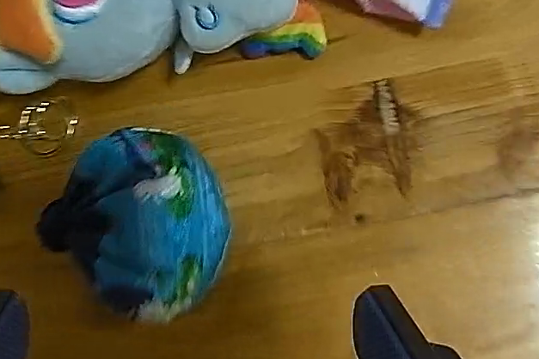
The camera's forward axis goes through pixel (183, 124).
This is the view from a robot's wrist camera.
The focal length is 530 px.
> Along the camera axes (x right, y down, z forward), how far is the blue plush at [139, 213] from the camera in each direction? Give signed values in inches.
(-0.8, 1.2, 7.9)
